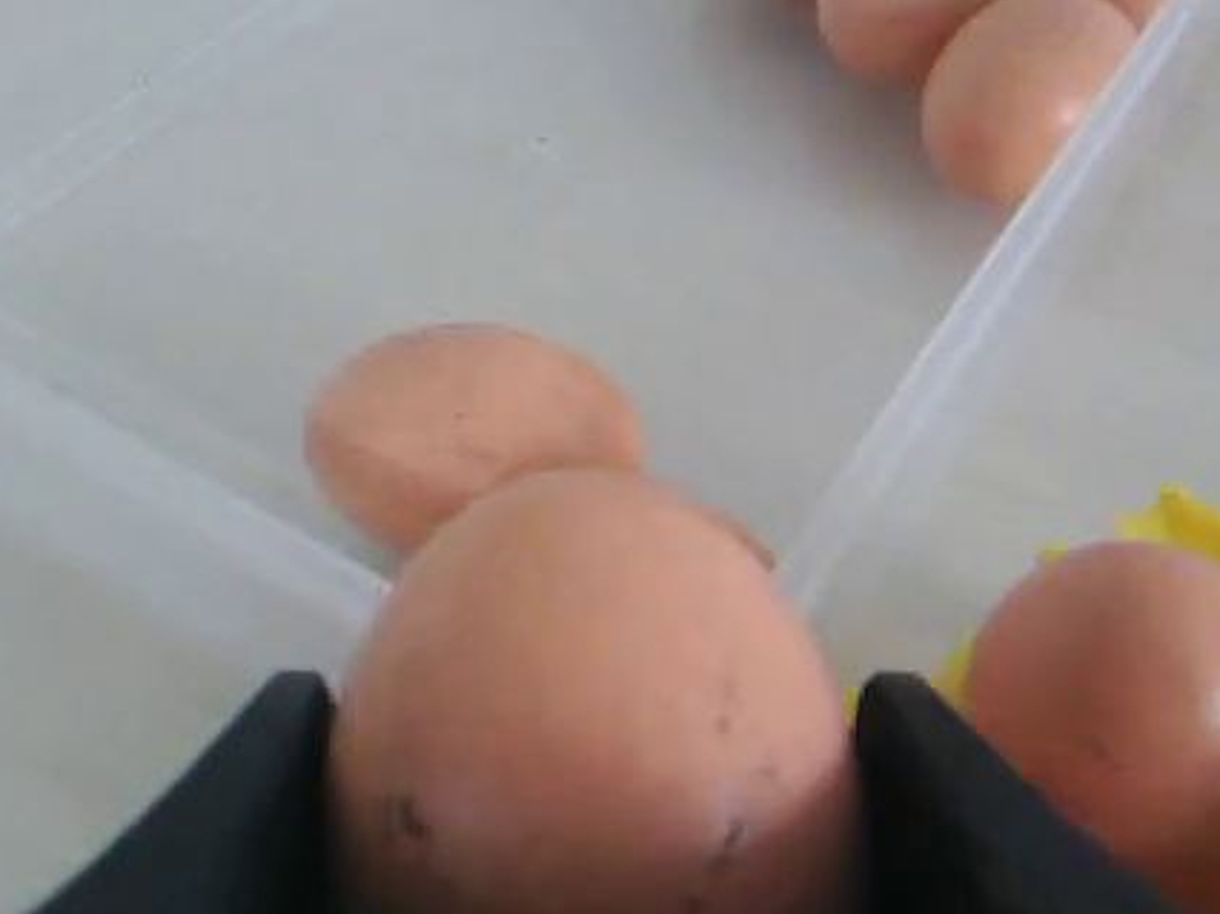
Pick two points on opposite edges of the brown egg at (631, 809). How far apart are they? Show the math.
True size: about 3.8 cm
Opposite edges: (333, 809), (860, 809)
Size in the image = 860 - 333 = 527 px
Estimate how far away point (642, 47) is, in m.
0.39
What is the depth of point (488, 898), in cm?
9.1
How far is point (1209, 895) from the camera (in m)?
0.17
